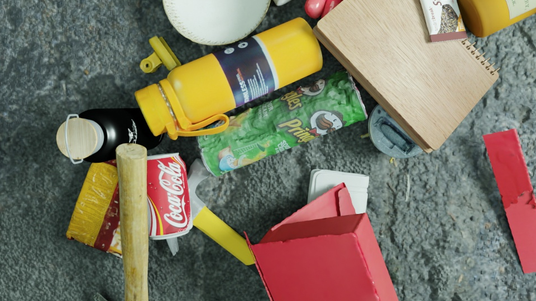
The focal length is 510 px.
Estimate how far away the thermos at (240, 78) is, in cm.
64.5
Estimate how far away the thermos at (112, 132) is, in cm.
61.4
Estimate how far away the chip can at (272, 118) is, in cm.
68.0
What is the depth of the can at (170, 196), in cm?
66.8
